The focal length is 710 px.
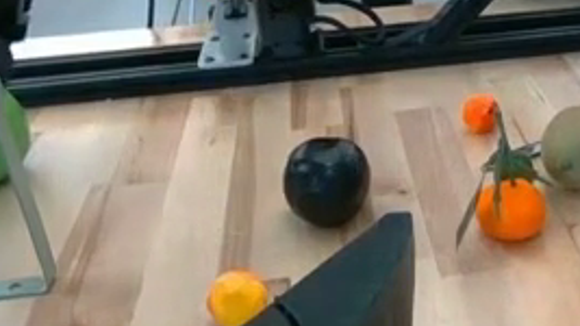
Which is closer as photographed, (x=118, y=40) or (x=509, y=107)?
(x=509, y=107)

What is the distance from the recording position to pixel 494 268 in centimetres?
41.0

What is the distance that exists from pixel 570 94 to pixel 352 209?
0.825 feet

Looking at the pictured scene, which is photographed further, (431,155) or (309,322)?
(431,155)

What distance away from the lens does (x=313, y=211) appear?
0.460 metres

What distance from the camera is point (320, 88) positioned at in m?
0.655

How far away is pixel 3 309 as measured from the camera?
1.487 ft

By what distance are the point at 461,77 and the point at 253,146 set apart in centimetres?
20.5

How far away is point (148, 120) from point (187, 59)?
4.21 inches

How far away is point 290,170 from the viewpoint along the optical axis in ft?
1.537

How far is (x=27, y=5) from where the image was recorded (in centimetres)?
53.1

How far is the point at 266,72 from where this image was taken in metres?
0.673

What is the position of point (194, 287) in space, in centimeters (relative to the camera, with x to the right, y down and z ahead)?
(-5.3, 7.3, 44.1)

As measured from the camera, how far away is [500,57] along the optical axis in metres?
0.662

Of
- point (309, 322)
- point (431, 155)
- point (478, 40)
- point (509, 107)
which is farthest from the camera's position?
point (478, 40)

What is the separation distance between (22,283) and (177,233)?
91 mm

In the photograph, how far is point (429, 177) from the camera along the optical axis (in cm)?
50.6

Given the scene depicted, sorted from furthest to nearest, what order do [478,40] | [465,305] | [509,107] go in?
1. [478,40]
2. [509,107]
3. [465,305]

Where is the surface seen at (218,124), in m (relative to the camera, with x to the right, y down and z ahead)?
(-0.056, -0.033, 0.616)

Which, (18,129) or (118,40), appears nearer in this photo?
(18,129)

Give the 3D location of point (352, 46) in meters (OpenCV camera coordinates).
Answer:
(0.064, -0.116, 0.701)

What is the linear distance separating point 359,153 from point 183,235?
0.415 ft

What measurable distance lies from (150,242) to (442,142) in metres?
0.222
